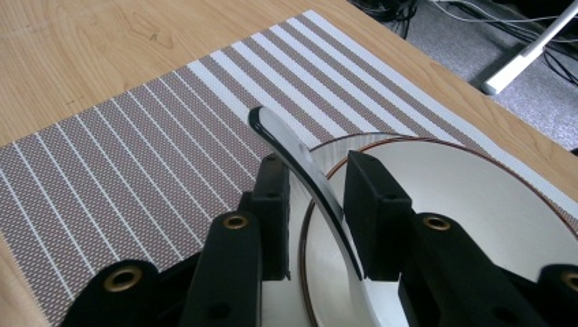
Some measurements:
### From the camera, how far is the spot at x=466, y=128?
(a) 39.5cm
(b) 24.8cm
(b)

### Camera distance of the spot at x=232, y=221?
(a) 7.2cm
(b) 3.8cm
(a)

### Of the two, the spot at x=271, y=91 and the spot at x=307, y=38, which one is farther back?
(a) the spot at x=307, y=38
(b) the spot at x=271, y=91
(a)

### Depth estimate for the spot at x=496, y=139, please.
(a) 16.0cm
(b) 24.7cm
(b)

